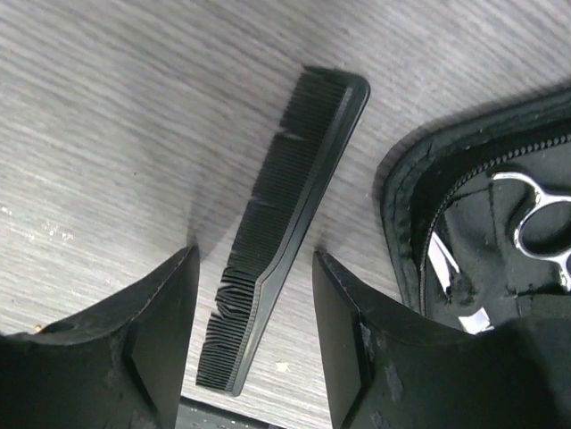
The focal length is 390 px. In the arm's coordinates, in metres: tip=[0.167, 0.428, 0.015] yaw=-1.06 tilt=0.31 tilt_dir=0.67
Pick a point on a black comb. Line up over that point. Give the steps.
Black comb: at (331, 93)
Spot straight below the gripper: (255, 259)
Gap right in the image: about 0.024 m
Gap up in the image: about 0.065 m
Image right, in the arm's axes = (cos(yaw), sin(yaw)) = (cos(-1.06), sin(-1.06)) = (0.489, -0.872)
Image up, in the arm's axes = (-sin(yaw), cos(yaw)) = (0.872, 0.489)
Move = gap right * image right + gap up * image up = 0.024 * (0.489, -0.872) + 0.065 * (0.872, 0.489) = (0.068, 0.011) m
New position = tip + move = (0.167, 0.428) + (0.068, 0.011) = (0.235, 0.439) m
Distance to move = sqrt(0.068^2 + 0.011^2) = 0.069 m
Lined up already (within 0.02 m)? 0.069 >= 0.02, so no
